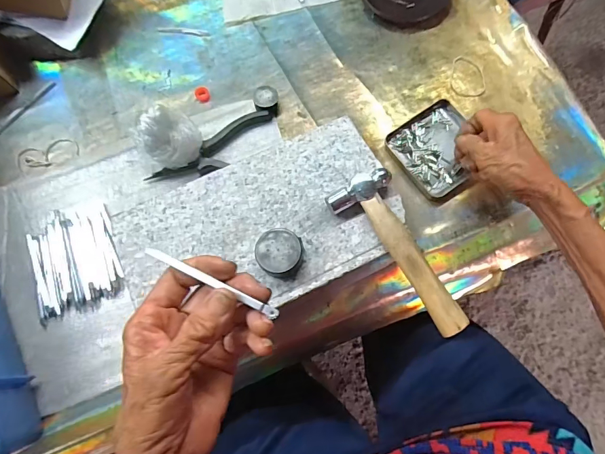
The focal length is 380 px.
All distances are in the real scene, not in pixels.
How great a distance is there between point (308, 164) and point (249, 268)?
4.38 inches

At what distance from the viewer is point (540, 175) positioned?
324 millimetres

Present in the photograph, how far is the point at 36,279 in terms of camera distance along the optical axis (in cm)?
41.7

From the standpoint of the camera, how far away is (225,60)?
1.662 feet

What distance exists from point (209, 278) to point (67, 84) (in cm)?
43.2

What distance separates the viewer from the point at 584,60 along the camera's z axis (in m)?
1.170

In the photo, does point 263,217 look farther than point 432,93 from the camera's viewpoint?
No

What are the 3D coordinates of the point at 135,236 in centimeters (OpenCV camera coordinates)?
(-14.5, 0.9, 34.6)

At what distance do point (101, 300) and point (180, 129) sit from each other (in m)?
0.196

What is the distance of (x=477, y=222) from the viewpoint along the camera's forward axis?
1.328 feet

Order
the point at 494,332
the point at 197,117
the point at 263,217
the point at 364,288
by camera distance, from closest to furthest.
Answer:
the point at 263,217
the point at 364,288
the point at 197,117
the point at 494,332

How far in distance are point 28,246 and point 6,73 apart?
22.5 cm

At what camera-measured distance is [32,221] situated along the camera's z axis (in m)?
0.441

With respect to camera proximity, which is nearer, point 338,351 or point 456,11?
point 456,11

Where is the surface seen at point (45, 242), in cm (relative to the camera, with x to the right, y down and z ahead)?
(-27.1, 1.7, 42.6)

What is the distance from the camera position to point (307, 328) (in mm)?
397

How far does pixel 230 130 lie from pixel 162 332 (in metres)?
0.296

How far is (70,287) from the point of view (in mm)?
407

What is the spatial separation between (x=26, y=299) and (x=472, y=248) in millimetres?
470

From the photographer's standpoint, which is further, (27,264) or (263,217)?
(27,264)

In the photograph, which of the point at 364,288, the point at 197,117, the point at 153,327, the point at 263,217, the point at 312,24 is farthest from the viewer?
the point at 312,24

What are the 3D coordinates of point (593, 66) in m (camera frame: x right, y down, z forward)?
(0.934, -0.512, 1.155)

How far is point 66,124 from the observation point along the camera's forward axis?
48.5 centimetres
